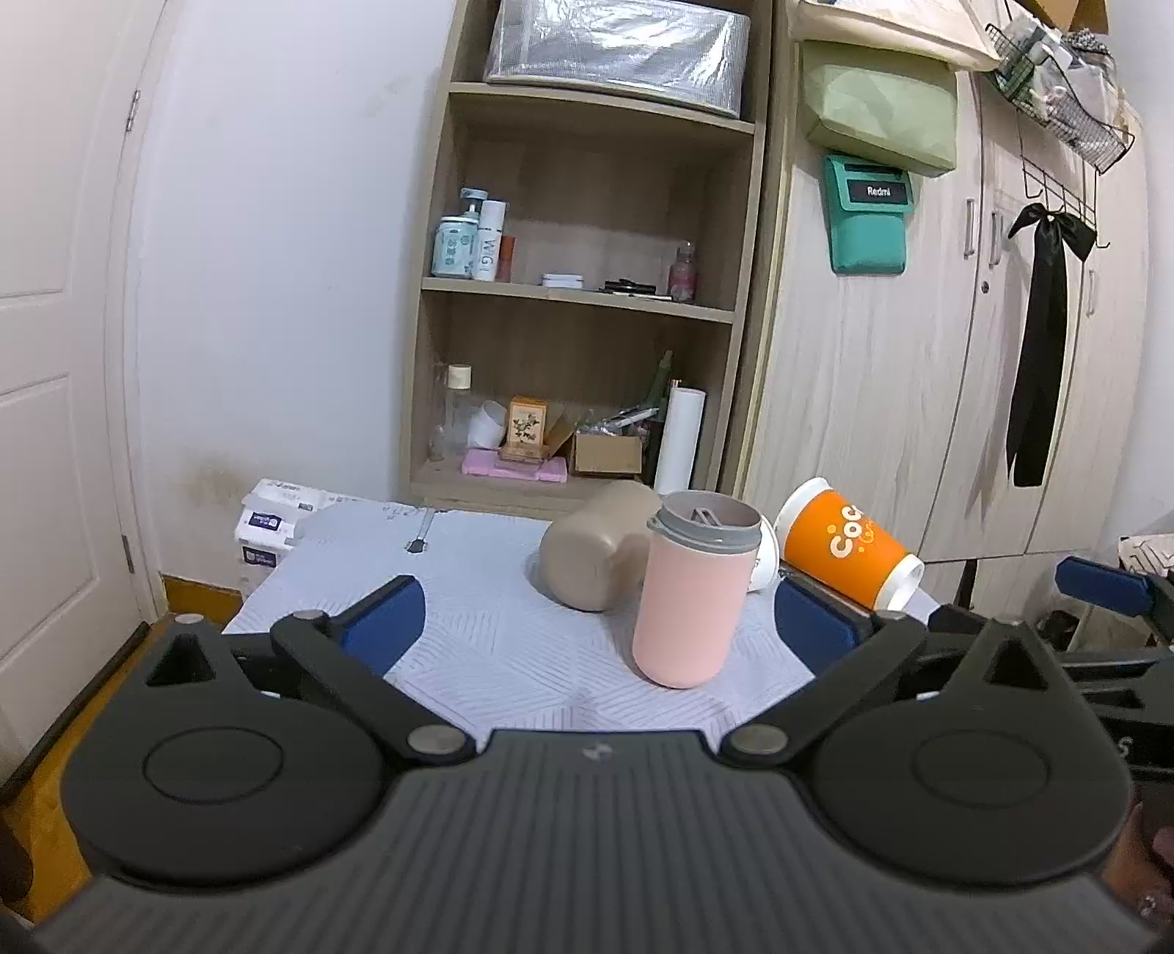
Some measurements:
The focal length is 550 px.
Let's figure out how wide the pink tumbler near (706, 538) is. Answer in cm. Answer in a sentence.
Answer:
To grasp the pink tumbler near (706, 538), the gripper must open about 5.9 centimetres.
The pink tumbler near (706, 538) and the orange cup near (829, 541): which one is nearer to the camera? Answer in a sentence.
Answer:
Of the pink tumbler near (706, 538) and the orange cup near (829, 541), the lower depth value goes to the pink tumbler.
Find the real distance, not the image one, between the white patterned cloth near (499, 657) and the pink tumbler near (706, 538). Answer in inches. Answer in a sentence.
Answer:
A straight line from the white patterned cloth near (499, 657) to the pink tumbler near (706, 538) would be 5.9 inches long.
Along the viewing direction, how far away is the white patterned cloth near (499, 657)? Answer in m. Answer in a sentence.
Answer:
The distance between the lens and the white patterned cloth near (499, 657) is 0.319 metres.
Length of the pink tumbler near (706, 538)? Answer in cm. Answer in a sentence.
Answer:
A ruler laid along the pink tumbler near (706, 538) would read about 12.2 centimetres.
